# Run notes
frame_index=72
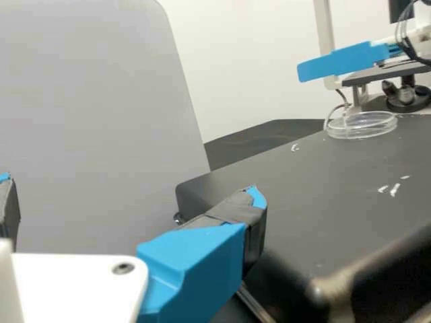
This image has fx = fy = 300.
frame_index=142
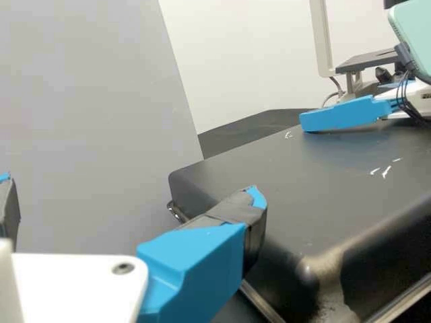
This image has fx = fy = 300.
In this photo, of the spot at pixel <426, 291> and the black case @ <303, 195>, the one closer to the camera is the spot at pixel <426, 291>.
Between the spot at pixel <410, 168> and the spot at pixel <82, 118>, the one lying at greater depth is the spot at pixel <82, 118>.
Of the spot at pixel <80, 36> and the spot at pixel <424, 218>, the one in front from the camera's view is the spot at pixel <424, 218>.
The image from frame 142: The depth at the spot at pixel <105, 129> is 33.0 centimetres.
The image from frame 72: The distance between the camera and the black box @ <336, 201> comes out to 22.4 centimetres.
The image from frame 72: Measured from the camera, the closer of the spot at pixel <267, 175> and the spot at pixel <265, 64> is the spot at pixel <267, 175>.
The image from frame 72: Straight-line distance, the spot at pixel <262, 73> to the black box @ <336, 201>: 100.3 centimetres.
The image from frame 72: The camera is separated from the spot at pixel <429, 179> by 22.2 centimetres.
